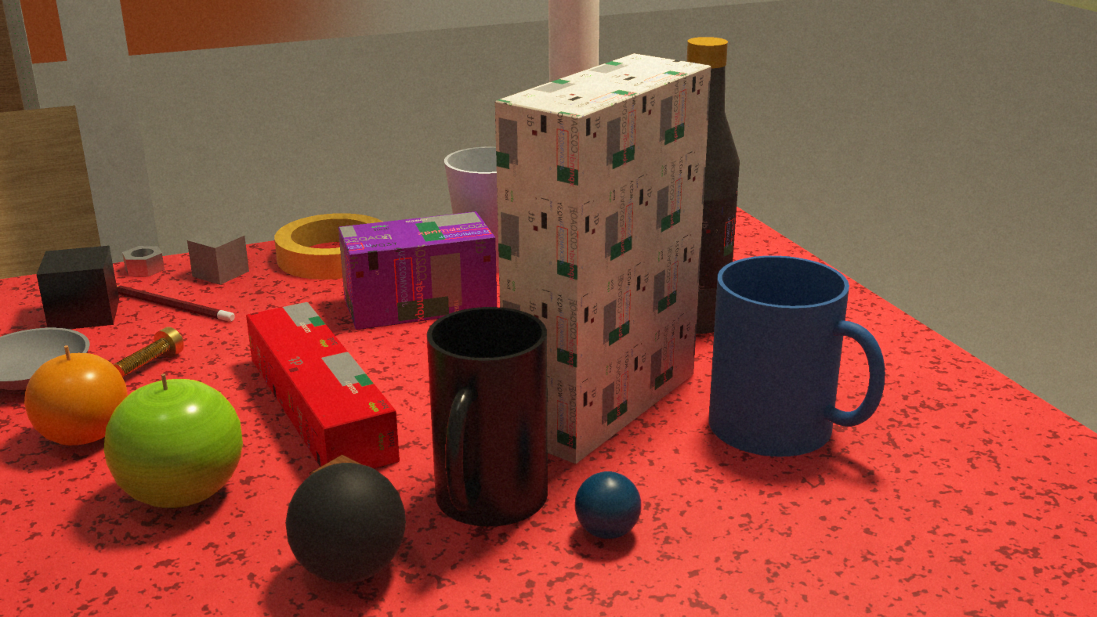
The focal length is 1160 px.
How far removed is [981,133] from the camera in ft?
12.838

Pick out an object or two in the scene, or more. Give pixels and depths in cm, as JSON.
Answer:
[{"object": "box", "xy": [605, 236], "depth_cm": 72.2}]

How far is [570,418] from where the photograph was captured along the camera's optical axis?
75.4 centimetres

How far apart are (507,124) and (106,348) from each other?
420 mm

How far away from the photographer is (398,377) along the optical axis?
876 mm

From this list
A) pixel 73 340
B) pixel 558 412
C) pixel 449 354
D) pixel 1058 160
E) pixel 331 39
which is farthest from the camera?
pixel 331 39

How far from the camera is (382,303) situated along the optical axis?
3.103ft

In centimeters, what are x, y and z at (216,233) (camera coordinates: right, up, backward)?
(-30.1, 6.8, -104.9)

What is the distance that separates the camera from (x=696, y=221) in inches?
32.19

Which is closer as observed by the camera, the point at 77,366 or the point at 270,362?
the point at 77,366

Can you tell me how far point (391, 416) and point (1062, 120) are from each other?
388.2 cm

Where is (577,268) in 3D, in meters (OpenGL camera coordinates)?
(0.017, 0.024, -0.705)

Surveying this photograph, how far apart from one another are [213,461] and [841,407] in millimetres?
435

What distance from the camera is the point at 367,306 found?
0.943 meters

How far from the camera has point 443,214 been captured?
323.4 cm

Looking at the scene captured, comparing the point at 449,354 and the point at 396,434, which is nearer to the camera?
the point at 449,354

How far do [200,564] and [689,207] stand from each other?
0.393 m

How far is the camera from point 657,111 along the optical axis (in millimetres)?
735
